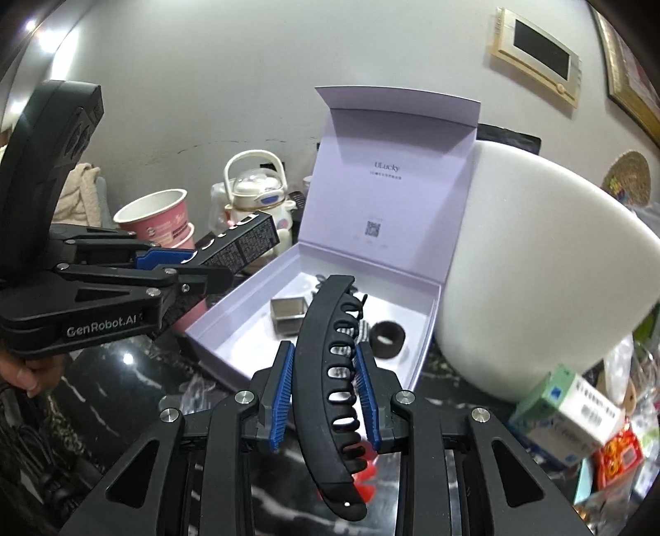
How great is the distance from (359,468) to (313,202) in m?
0.347

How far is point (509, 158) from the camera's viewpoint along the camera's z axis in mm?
172

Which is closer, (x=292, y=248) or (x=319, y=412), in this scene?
(x=319, y=412)

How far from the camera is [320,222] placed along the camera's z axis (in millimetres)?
367

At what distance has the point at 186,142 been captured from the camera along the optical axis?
580 mm

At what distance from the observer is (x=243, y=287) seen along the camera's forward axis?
12.00 inches

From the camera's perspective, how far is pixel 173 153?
0.608 meters

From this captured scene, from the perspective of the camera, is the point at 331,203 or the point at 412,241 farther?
the point at 331,203

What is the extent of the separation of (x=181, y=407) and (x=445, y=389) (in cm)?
28.3

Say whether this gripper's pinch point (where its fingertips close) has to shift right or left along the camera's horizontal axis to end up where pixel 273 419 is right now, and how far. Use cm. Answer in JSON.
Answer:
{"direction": "left", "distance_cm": 1.8}

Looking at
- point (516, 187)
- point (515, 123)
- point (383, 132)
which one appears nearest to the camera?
point (516, 187)

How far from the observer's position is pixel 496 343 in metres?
0.216

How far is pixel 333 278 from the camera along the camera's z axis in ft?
0.478

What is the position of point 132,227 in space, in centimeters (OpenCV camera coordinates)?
(-18.4, -5.2, 18.8)

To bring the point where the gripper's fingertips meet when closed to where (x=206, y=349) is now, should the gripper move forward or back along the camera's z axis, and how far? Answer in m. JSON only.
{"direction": "forward", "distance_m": 0.091}

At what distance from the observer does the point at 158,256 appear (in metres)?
0.137

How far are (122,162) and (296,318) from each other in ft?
3.264

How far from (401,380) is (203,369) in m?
0.228

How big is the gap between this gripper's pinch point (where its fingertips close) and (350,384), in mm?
27

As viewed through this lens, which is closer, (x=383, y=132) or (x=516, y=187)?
(x=516, y=187)

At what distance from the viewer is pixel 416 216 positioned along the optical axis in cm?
30.6

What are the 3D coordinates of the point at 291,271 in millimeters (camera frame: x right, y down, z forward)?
(-52, -16, 390)

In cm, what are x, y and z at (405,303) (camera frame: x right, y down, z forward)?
(11.3, 3.1, 34.7)

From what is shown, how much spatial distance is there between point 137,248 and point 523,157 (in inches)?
12.19

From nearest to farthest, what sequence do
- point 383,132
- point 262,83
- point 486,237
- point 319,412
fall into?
point 319,412 → point 486,237 → point 383,132 → point 262,83

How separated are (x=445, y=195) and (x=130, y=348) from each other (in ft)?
1.557

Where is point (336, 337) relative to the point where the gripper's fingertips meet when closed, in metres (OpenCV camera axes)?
(0.004, -0.010, -0.010)
